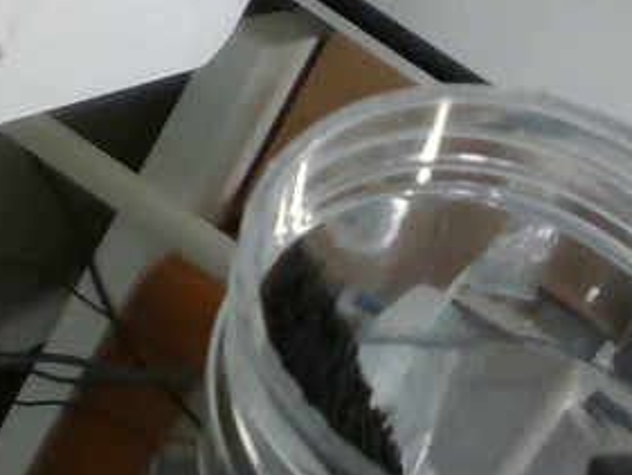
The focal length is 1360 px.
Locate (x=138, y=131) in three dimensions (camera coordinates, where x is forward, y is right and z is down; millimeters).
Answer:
(1556, -202, -121)

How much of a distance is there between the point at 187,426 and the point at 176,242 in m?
0.230

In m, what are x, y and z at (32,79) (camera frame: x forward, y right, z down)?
(0.654, -0.136, -0.076)

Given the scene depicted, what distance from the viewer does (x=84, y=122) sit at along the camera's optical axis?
1.536 m

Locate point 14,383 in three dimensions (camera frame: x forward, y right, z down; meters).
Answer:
(1.705, -0.384, 0.186)

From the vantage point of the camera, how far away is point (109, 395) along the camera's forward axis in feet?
4.596

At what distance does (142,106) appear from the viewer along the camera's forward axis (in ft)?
5.072

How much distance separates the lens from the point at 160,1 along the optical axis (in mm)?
734

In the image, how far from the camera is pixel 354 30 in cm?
122.4

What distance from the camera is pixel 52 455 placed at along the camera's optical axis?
1.449 metres

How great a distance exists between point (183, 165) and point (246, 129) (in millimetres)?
84

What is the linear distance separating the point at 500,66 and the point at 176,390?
0.456 metres

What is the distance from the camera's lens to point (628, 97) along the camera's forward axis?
1141mm

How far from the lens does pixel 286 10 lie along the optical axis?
1403mm

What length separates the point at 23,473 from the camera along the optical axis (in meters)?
1.431
